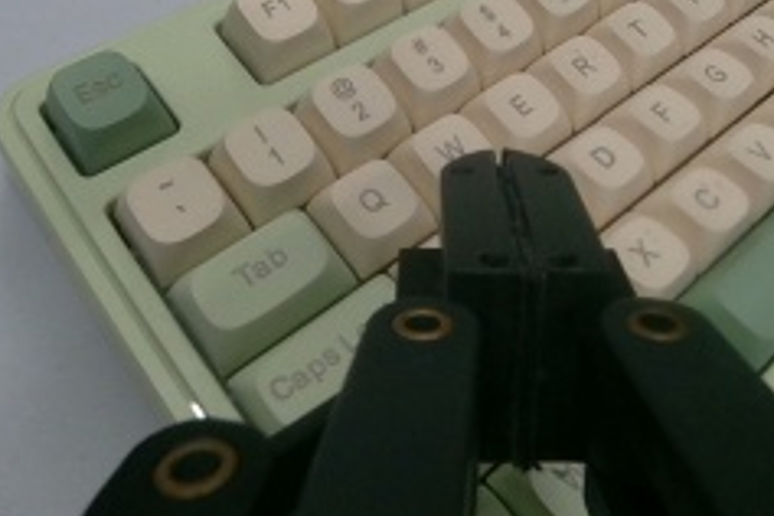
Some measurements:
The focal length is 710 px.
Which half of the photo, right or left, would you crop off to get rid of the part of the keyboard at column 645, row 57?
Right.

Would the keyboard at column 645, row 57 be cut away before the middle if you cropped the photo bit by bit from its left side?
No.

